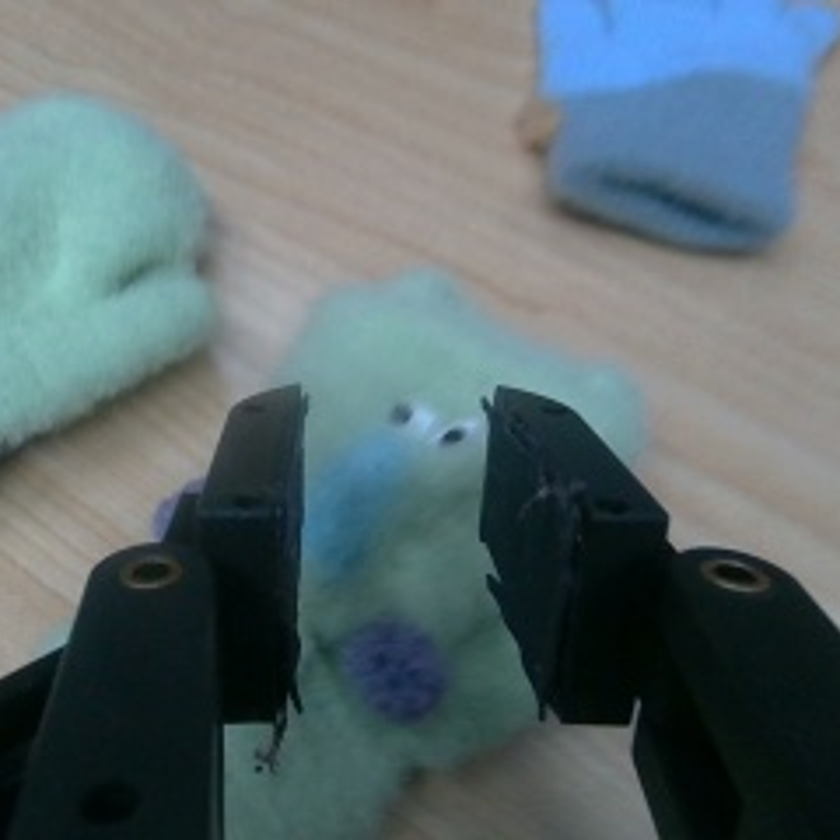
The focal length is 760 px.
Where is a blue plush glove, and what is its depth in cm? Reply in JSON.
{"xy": [673, 78], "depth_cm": 21.0}
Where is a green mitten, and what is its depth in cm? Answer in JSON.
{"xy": [26, 295], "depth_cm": 16.0}
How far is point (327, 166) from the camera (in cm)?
20.9
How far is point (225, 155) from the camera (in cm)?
21.1
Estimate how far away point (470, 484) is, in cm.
11.1
